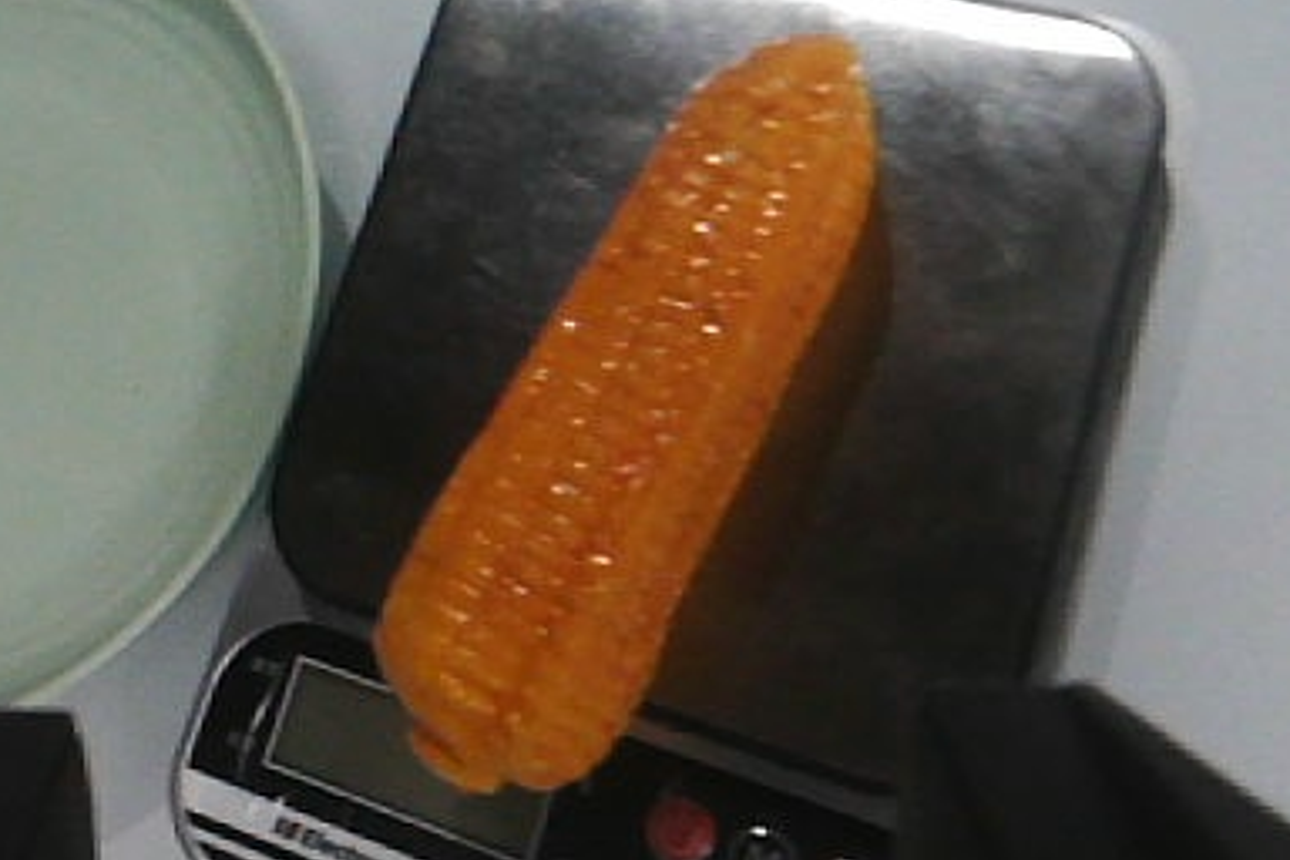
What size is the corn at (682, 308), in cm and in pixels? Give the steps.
Actual span ≈ 13.6 cm
Opposite edges: (447, 780), (820, 35)
Apparent span = √((820 - 447)² + (780 - 35)²) = 833 px
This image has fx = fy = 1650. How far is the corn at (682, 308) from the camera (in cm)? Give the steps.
Distance = focal length × actual span / apparent span = 1650 × 13.6 / 833 = 26.9 cm
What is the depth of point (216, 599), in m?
0.34
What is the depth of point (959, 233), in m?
0.29
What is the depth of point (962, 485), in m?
0.28
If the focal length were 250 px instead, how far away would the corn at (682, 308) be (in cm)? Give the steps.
Distance = focal length × actual span / apparent span = 250 × 13.6 / 833 = 4.1 cm
